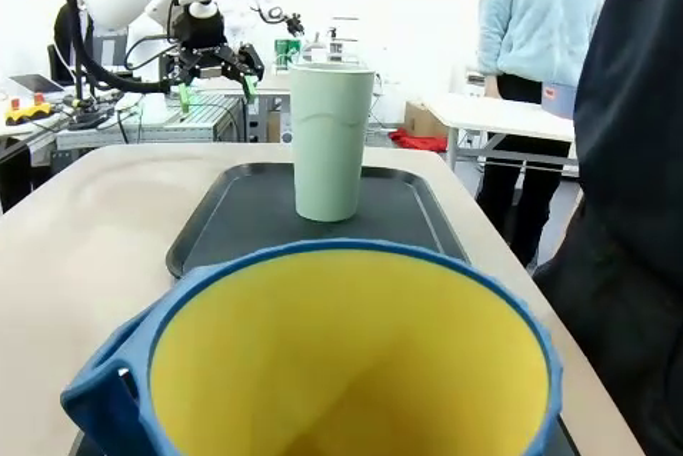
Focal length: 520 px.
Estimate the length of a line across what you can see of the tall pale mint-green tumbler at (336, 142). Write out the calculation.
Physical size ≈ 7.1 cm
Opposite edges: (293, 142), (363, 142)
Apparent size = 363 − 293 = 70 px
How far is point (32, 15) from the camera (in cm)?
307.5
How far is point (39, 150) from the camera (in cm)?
209.3
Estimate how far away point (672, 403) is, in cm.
32.0
